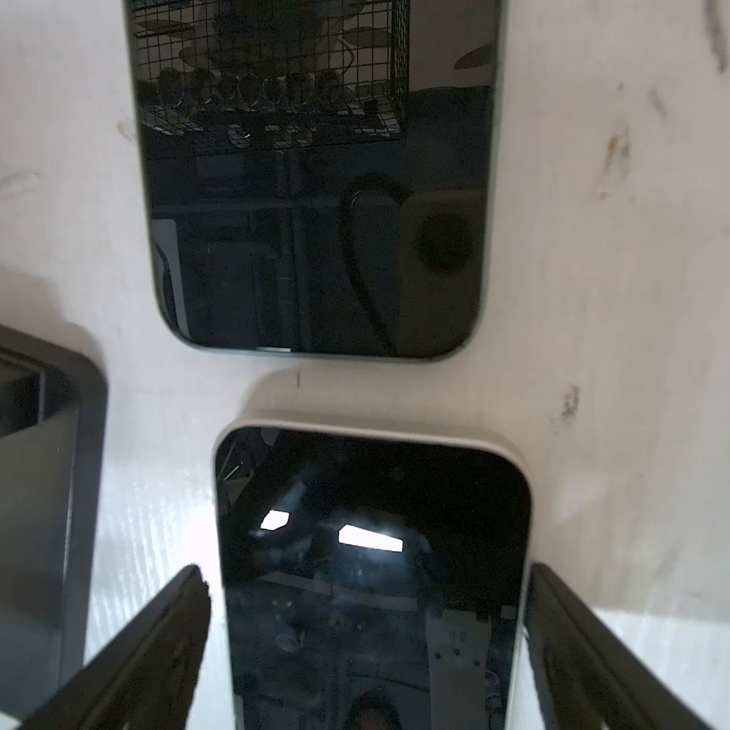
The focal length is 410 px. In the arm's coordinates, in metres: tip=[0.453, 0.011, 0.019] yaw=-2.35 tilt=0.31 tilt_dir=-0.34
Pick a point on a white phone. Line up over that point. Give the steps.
White phone: at (368, 480)
Spot straight below the gripper: (363, 590)
Gap right in the picture ≈ 0.001 m
Gap up in the picture ≈ 0.026 m
Picture right, in the arm's axes = (cos(yaw), sin(yaw)) = (cos(-2.35), sin(-2.35)) = (-0.703, -0.711)
Picture up, in the arm's axes = (-sin(yaw), cos(yaw)) = (0.711, -0.703)
Move = gap right × picture right + gap up × picture up = 0.001 × (-0.703, -0.711) + 0.026 × (0.711, -0.703) = (0.018, -0.019) m
Goal = tip + move = (0.453, 0.011) + (0.018, -0.019) = (0.471, -0.008) m
Length of the move = √(0.018² + (-0.019)²) = 0.026 m
Lined up before the move (within 0.02 m)? 0.026 ≥ 0.02, so no
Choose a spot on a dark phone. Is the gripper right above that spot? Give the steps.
Dark phone: at (317, 190)
Spot straight below the gripper: (363, 590)
Gap right in the picture ≈ -0.010 m
Gap up in the picture ≈ 0.083 m
Picture right, in the arm's axes = (cos(yaw), sin(yaw)) = (cos(-2.35), sin(-2.35)) = (-0.703, -0.711)
Picture up, in the arm's axes = (-sin(yaw), cos(yaw)) = (0.711, -0.703)
Move = gap right × picture right + gap up × picture up = -0.010 × (-0.703, -0.711) + 0.083 × (0.711, -0.703) = (0.066, -0.051) m
Goal = tip + move = (0.453, 0.011) + (0.066, -0.051) = (0.519, -0.040) m
Length of the move = √(0.066² + (-0.051)²) = 0.083 m
Lined up (within 0.02 m)? 0.083 ≥ 0.02, so no
